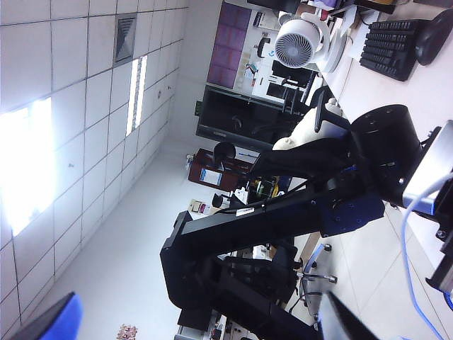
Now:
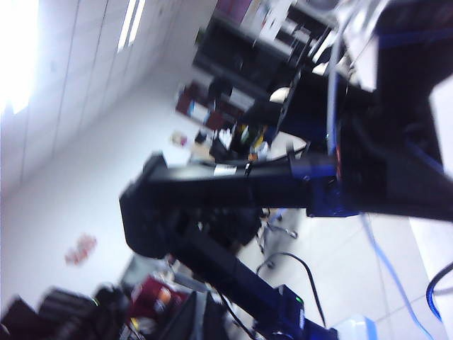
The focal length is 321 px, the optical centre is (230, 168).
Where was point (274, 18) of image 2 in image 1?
[261, 78]
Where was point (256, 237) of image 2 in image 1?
[296, 291]
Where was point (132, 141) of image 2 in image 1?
[153, 218]
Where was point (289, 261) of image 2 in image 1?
hidden
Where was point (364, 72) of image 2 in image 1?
[349, 108]
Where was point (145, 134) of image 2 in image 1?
[164, 208]
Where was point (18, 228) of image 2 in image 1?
hidden
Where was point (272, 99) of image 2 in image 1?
[275, 149]
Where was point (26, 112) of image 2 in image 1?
[52, 212]
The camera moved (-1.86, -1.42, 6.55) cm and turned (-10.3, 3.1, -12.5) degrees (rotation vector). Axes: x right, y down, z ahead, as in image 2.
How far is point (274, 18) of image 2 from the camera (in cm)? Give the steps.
Same point in image 1: (261, 78)
Lens distortion: small
Corrected for the turn = (261, 78) rotated by (10.3, -3.1, 12.5) degrees = (272, 21)
Parallax in y = 21 - 18 = 3 px, too small to triangulate
Depth ~ 507.2 cm
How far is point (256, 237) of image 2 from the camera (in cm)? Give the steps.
Same point in image 1: (296, 291)
Lens distortion: small
Corrected for the turn = (296, 291) rotated by (10.3, -3.1, 12.5) degrees = (255, 237)
Parallax in x = 255 - 256 = -1 px, too small to triangulate
Depth ~ 308.1 cm
